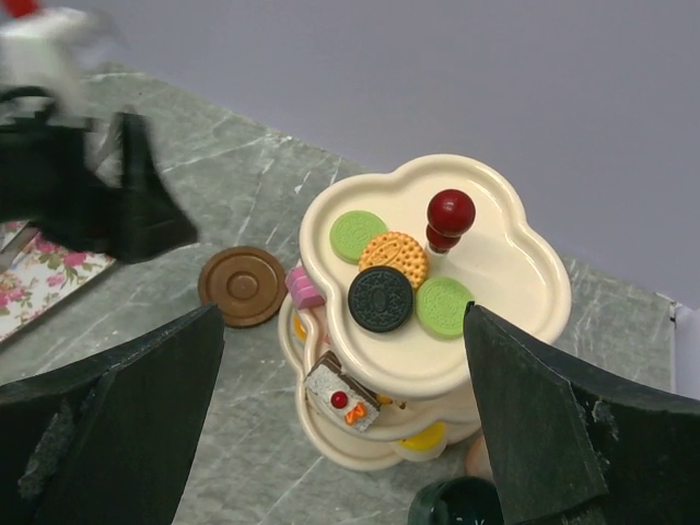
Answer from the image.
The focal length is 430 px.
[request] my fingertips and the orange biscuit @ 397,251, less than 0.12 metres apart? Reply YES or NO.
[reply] NO
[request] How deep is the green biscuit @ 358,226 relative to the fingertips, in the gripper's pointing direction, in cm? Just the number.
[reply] 15.2
